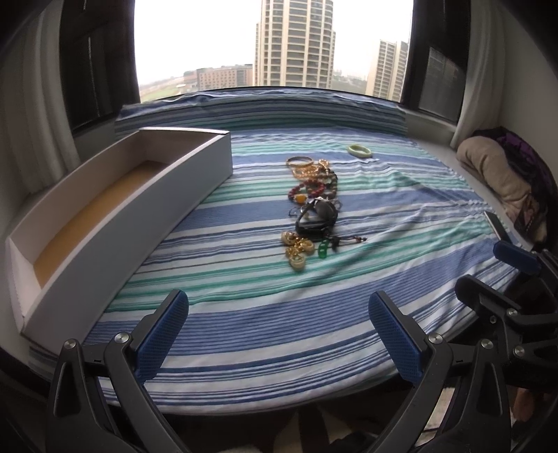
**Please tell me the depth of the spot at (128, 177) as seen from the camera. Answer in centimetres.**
45.6 centimeters.

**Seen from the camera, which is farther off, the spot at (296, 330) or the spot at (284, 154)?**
The spot at (284, 154).

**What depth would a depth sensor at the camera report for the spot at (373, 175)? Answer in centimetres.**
49.3 centimeters.

